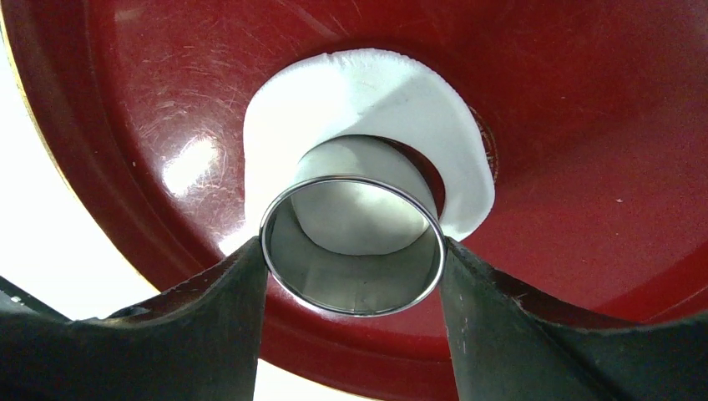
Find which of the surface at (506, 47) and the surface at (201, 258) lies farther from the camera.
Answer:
The surface at (201, 258).
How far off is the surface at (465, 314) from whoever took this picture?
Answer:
11 centimetres.
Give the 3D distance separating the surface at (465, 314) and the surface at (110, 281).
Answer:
25 centimetres.
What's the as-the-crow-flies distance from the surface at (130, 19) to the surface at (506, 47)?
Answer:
14 centimetres.
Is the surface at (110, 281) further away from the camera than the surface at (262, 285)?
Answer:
Yes.
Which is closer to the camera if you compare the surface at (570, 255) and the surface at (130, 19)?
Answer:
The surface at (130, 19).
